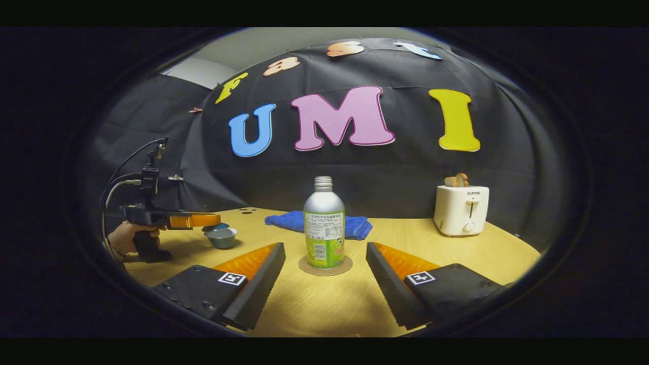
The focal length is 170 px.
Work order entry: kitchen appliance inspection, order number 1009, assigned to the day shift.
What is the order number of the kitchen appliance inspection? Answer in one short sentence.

The order number is 1009.

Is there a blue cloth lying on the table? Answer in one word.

Yes

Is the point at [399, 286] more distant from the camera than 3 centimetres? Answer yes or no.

yes

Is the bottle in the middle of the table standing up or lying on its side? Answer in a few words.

Standing upright

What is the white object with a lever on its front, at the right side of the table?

It is a toaster.

